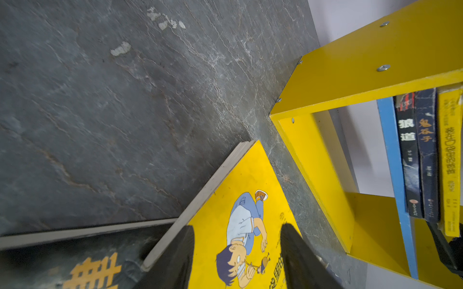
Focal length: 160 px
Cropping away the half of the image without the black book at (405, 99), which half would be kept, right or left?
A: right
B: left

A

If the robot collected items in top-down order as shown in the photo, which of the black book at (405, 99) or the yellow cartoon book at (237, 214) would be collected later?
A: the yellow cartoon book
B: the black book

A

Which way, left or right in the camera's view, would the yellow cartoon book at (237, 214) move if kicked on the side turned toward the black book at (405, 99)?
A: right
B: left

B

